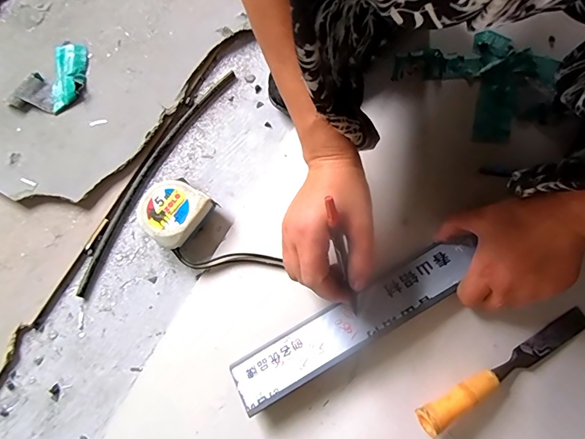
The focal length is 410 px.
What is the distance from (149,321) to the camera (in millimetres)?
437

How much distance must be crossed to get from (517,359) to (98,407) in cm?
40.9

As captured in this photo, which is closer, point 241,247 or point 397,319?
point 397,319

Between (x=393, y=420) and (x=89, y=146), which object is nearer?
(x=393, y=420)

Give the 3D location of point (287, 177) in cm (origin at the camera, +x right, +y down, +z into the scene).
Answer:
(-0.5, -4.8, 47.1)

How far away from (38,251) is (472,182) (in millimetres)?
482

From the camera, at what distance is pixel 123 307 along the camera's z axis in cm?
44.4

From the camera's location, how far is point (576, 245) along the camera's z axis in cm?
33.0

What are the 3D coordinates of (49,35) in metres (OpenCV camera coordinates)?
(-0.322, -0.244, 0.557)

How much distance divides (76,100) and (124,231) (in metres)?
0.183

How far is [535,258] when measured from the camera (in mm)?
341

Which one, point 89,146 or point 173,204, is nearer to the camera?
point 173,204

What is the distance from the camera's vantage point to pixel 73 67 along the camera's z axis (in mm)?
532

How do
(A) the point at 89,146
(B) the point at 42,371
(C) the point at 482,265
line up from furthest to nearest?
(A) the point at 89,146 → (B) the point at 42,371 → (C) the point at 482,265

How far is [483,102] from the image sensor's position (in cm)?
48.0

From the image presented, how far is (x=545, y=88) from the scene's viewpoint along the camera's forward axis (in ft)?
1.545

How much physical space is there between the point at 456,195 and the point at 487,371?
17.9 cm

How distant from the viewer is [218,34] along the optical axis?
528 millimetres

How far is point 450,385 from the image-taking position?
0.384 m

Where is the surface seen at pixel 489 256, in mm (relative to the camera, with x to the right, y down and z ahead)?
(175, 33, 360)

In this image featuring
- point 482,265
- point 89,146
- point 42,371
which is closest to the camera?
point 482,265

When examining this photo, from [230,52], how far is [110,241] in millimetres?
278

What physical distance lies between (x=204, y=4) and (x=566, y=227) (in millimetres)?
500
